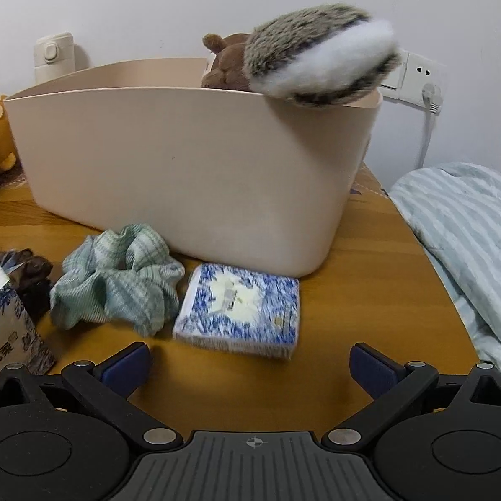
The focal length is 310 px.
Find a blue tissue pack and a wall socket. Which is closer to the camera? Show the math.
Blue tissue pack: pixel (238, 309), depth ≈ 16.7 cm
Wall socket: pixel (419, 79), depth ≈ 38.5 cm
Comparison: 16.7 < 38.5
Answer: blue tissue pack
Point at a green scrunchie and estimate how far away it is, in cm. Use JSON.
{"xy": [117, 284], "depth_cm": 13.5}
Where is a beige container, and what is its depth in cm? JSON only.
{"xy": [189, 163], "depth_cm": 15.4}
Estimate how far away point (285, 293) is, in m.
0.179
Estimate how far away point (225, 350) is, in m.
0.168
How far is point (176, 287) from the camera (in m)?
0.190
